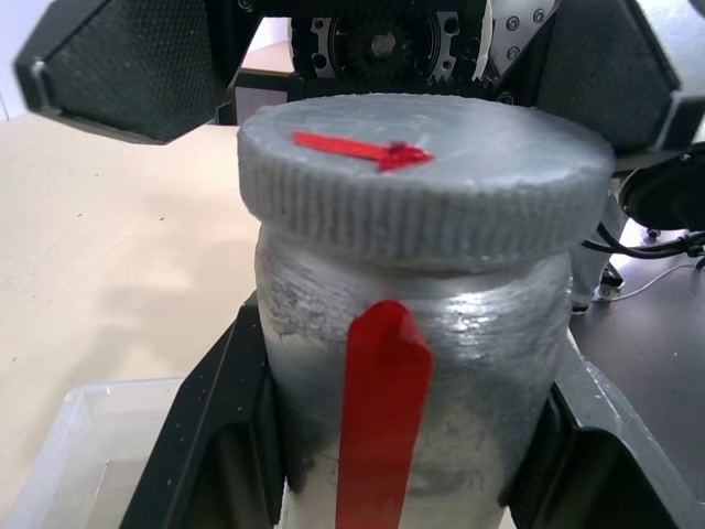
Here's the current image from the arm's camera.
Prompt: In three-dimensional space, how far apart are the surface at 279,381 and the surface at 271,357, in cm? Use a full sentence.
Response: Between the surface at 279,381 and the surface at 271,357, the distance is 0.4 centimeters.

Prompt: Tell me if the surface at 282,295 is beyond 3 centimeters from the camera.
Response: yes

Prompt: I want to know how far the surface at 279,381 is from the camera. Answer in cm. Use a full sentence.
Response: The range from the camera to the surface at 279,381 is 6.3 centimeters.

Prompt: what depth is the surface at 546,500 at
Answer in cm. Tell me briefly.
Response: The depth at the surface at 546,500 is 6.4 centimeters.

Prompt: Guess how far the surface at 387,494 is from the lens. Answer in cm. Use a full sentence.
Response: The surface at 387,494 appears at a camera distance of 6.2 centimeters.

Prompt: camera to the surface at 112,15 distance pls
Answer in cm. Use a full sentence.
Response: The camera sees the surface at 112,15 at a depth of 6.3 centimeters.

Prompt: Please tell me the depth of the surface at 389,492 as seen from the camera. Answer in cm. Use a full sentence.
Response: From the viewpoint of this photo, the surface at 389,492 is 6.1 centimeters away.

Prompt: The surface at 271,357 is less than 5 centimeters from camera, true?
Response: no

